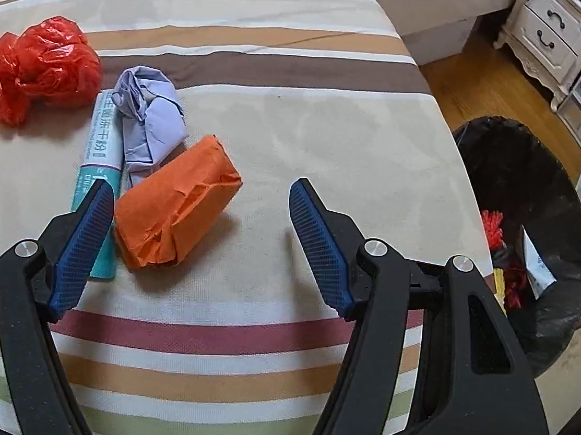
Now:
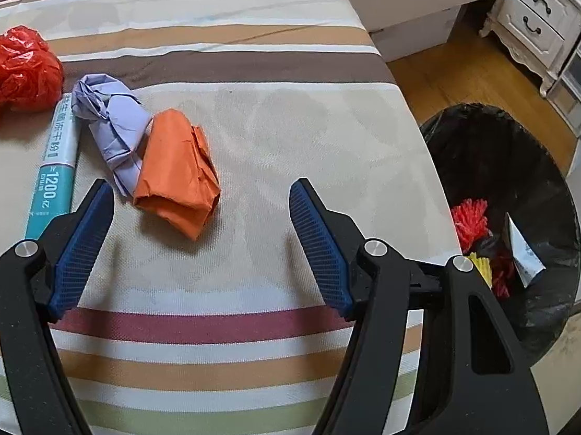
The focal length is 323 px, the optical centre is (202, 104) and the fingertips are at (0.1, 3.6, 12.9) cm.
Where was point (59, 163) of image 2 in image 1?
[104, 164]
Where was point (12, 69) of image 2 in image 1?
[51, 62]
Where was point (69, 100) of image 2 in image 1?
[115, 97]
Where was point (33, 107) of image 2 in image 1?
[69, 102]
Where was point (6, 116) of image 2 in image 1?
[38, 111]
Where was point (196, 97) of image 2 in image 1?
[245, 100]
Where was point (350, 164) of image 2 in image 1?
[396, 174]
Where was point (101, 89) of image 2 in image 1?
[149, 87]
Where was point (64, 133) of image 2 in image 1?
[111, 132]
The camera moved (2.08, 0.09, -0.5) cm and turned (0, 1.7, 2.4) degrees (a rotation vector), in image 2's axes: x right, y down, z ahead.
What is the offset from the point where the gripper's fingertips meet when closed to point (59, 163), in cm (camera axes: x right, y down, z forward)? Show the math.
Same point in image 1: (104, 164)
Lens distortion: too large to triangulate
Depth by eye ≈ 14.0 cm
Right of the camera ≈ -6.8 cm
Down from the camera ≈ 2.8 cm
From the fingertips = (right, down, depth) - fingertips = (-6.8, 2.8, 14.0) - (0.1, 3.6, 12.9) = (-6.9, -0.8, 1.1) cm
Between the fingers? no
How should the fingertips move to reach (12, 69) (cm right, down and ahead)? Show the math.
Same point in image 1: (51, 62)
Lens distortion: too large to triangulate
Depth by eye ≈ 15.1 cm
Right of the camera ≈ -10.2 cm
Down from the camera ≈ -1.9 cm
From the fingertips = (right, down, depth) - fingertips = (-10.2, -1.9, 15.1) - (0.1, 3.6, 12.9) = (-10.3, -5.5, 2.2) cm
Between the fingers? no
